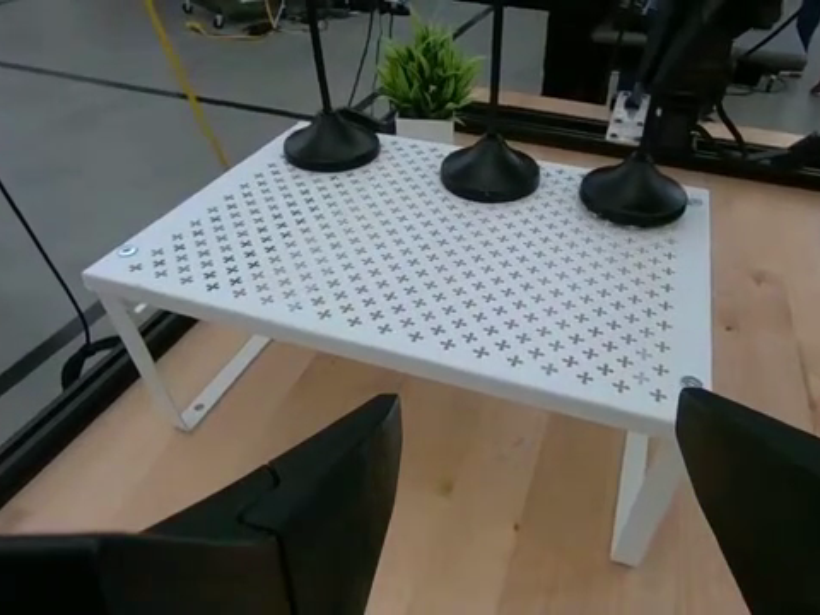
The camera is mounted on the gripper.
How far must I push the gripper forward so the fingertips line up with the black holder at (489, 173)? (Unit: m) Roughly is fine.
Something like 0.27 m.

